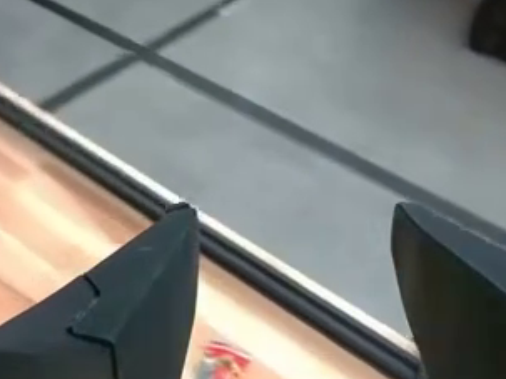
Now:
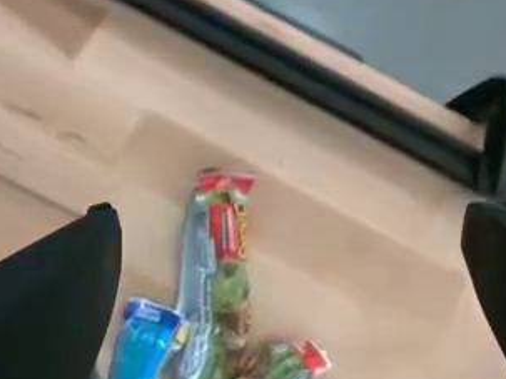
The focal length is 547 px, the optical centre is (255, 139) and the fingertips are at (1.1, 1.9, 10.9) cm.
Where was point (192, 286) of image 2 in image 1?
out of view
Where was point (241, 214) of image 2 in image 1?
out of view
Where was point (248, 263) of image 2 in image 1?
out of view
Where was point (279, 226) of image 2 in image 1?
out of view
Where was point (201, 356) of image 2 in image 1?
out of view
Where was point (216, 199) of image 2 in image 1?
[220, 363]
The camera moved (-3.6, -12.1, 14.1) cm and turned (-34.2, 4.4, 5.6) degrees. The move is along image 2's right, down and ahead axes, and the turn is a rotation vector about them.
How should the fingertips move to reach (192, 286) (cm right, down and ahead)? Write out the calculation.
Match in image 1: out of view, so can't triangulate
Depth: about 30.6 cm
Right of the camera = (x - centre x) * depth / focal length = (192 - 255) * 30.6 / 547 = -3.5 cm
Down from the camera = (y - centre y) * depth / focal length = (286 - 139) * 30.6 / 547 = 8.2 cm
From the fingertips = (right, down, depth) - fingertips = (-3.5, 8.2, 30.6) - (1.1, 1.9, 10.9) = (-4.6, 6.3, 19.7) cm
Between the fingers? no
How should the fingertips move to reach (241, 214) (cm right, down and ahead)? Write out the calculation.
Match in image 1: out of view, so can't triangulate
Depth: about 31.2 cm
Right of the camera = (x - centre x) * depth / focal length = (241 - 255) * 31.2 / 547 = -0.8 cm
Down from the camera = (y - centre y) * depth / focal length = (214 - 139) * 31.2 / 547 = 4.3 cm
From the fingertips = (right, down, depth) - fingertips = (-0.8, 4.3, 31.2) - (1.1, 1.9, 10.9) = (-1.9, 2.4, 20.3) cm
Between the fingers? no
